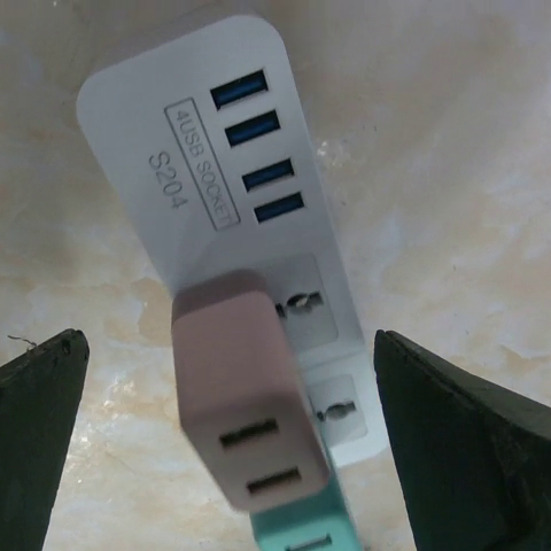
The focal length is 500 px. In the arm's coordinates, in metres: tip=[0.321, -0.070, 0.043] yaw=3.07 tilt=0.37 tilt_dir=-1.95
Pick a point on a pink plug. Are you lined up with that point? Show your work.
Pink plug: at (245, 390)
Spot straight below the gripper: (228, 339)
Error right in the image ≈ -0.001 m
Error up in the image ≈ 0.020 m, ignoring height (the point only appears below the landing spot because of the viewpoint)
Image right, in the arm's axes = (cos(yaw), sin(yaw)) = (cos(3.07), sin(3.07)) = (-0.997, 0.072)
Image up, in the arm's axes = (-sin(yaw), cos(yaw)) = (-0.072, -0.997)
Move = error right × image right + error up × image up = -0.001 × (-0.997, 0.072) + 0.020 × (-0.072, -0.997) = (0.000, -0.020) m
Goal = tip + move = (0.321, -0.070) + (0.000, -0.020) = (0.321, -0.090) m
Length of the move = √(0.000² + (-0.020)²) = 0.02000 m
Lined up (within 0.02 m)? 0.02000 ≥ 0.02, so no
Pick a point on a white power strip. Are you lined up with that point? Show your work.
White power strip: at (216, 184)
Spot straight below the gripper: (228, 339)
Error right in the image ≈ -0.004 m
Error up in the image ≈ 0.050 m
Image right, in the arm's axes = (cos(yaw), sin(yaw)) = (cos(3.07), sin(3.07)) = (-0.997, 0.072)
Image up, in the arm's axes = (-sin(yaw), cos(yaw)) = (-0.072, -0.997)
Move = error right × image right + error up × image up = -0.004 × (-0.997, 0.072) + 0.050 × (-0.072, -0.997) = (0.000, -0.050) m
Goal = tip + move = (0.321, -0.070) + (0.000, -0.050) = (0.321, -0.120) m
Length of the move = √(0.000² + (-0.050)²) = 0.050 m
Lined up (within 0.02 m)? 0.050 ≥ 0.02, so no
